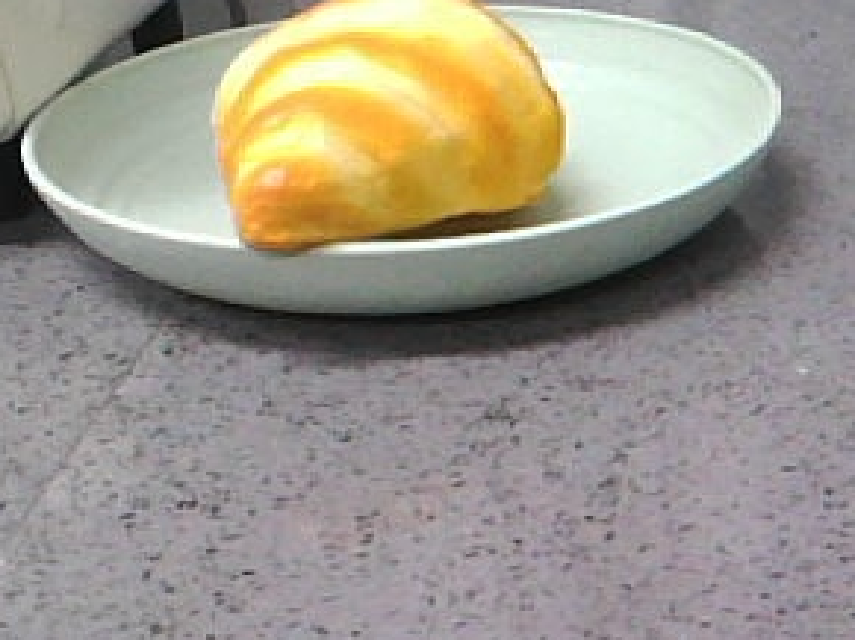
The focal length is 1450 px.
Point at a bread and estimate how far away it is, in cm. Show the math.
Position in the image: (390, 113)
Opposite edges: (219, 143), (545, 76)
Apparent span = sqrt((545 - 219)^2 + (143 - 76)^2) = 333 px
True span: about 7.6 cm
Depth = focal length * true span / apparent span = 1450 * 7.6 / 333 = 33.1 cm
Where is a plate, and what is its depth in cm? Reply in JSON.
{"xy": [673, 116], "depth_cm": 42.1}
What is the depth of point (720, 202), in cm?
34.8
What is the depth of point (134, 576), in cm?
25.5
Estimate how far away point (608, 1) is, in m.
0.590
